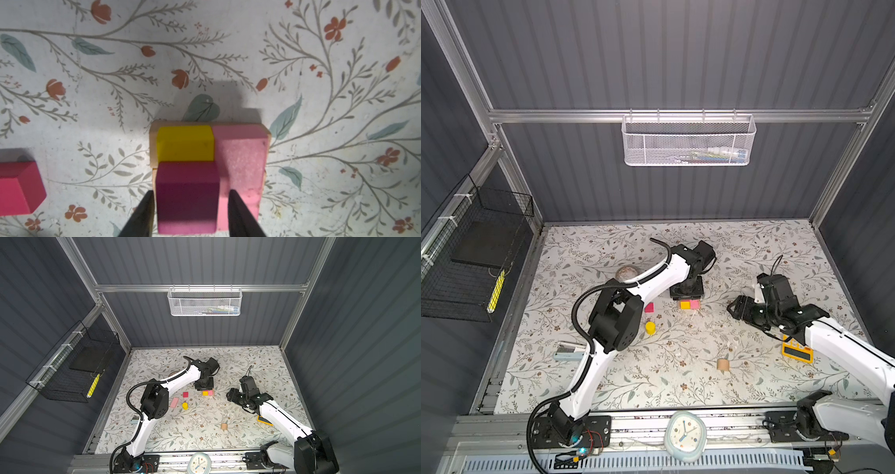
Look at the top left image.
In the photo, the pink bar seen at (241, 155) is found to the right of the gripper.
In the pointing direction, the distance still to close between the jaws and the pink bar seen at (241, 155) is 1.1 centimetres.
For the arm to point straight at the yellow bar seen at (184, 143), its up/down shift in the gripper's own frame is 2.8 centimetres up.
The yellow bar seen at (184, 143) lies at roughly 9.1 centimetres from the camera.
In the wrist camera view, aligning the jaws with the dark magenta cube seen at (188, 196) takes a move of 0.1 centimetres left and 1.3 centimetres up.
